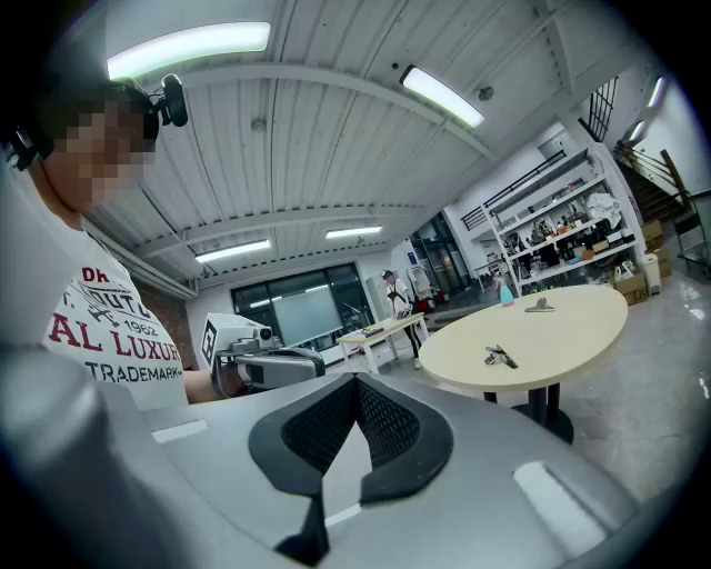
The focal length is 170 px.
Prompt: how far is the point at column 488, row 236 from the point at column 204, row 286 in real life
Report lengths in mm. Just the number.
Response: 10228

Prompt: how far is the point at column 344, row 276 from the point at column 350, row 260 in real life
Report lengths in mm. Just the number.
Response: 474

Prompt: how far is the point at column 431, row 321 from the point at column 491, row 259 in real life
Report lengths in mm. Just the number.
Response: 2366

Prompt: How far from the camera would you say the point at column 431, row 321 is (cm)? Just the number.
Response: 411.7

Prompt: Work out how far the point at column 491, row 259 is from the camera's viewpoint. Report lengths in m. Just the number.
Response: 3.781

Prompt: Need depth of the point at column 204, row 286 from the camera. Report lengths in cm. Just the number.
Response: 309.8

